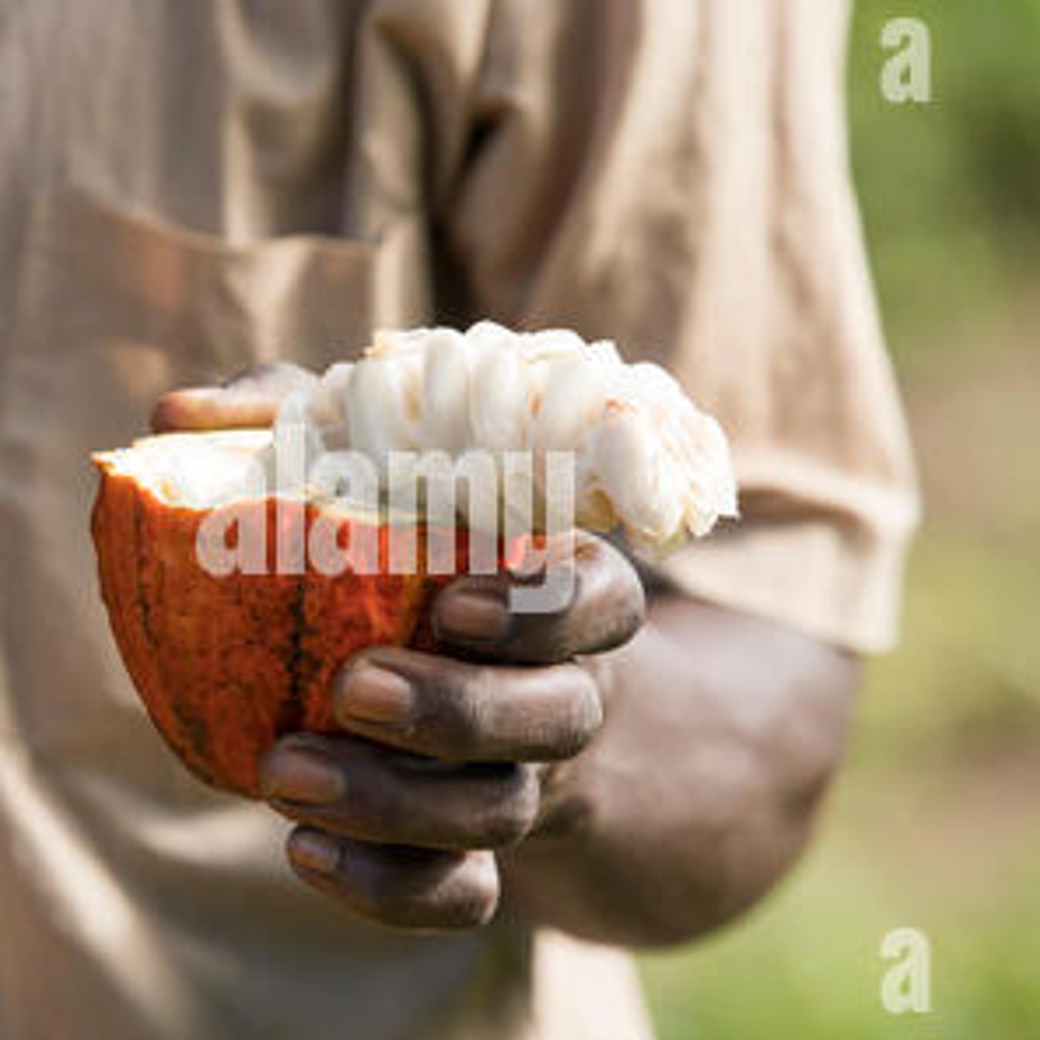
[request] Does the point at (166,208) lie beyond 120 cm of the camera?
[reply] no
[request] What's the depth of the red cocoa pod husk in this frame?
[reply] It's roughly 67.5 cm from the lens.
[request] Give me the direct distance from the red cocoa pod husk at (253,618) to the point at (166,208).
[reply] Close to 15.8 cm.
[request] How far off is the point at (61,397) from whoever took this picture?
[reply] 79.9 cm from the camera.
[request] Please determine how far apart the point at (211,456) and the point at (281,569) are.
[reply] Close to 3.7 cm.
